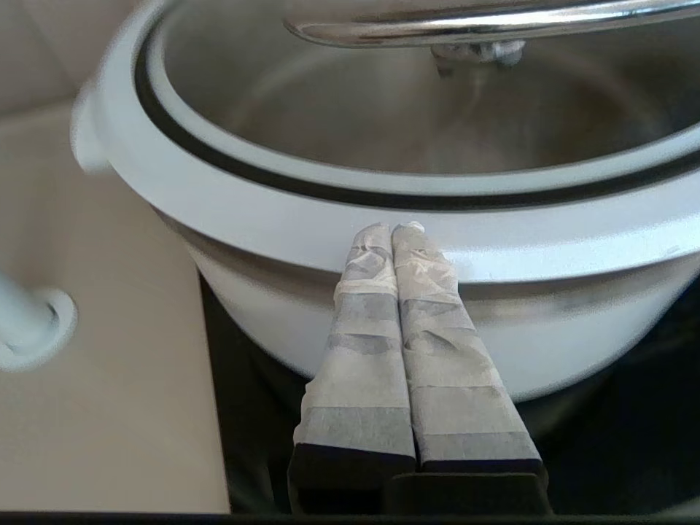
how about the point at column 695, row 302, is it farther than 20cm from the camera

Yep

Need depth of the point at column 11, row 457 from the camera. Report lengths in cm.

26.2cm

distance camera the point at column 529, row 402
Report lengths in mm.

256mm

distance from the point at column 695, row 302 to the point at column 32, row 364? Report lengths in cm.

40.7cm

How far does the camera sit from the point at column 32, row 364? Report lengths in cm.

29.7cm

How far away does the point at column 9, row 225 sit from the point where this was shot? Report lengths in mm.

378mm

